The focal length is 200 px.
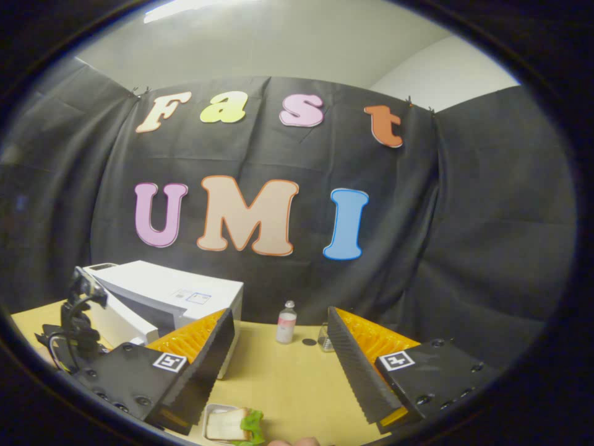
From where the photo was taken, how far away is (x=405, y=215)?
0.757 metres

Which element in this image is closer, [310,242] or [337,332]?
[337,332]

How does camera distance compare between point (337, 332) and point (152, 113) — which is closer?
point (337, 332)

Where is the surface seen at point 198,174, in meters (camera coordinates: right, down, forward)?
(-0.388, -0.220, 0.696)

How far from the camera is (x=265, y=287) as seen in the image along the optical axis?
2.363 ft

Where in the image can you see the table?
(287, 383)

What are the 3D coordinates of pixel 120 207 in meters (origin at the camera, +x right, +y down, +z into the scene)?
(-0.763, -0.086, 0.604)

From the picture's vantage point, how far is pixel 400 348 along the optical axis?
7.9 cm

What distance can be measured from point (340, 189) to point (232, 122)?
571 mm

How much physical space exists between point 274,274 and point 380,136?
843mm

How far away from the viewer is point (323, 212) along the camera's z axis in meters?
0.762

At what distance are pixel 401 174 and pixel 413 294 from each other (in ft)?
2.043

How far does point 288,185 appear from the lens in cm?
74.4

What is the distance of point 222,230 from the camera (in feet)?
2.311

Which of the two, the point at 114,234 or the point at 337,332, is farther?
the point at 114,234

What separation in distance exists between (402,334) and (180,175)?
1.290 metres

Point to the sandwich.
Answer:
[232, 425]

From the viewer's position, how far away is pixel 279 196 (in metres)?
0.738

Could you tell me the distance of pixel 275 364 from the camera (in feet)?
1.469
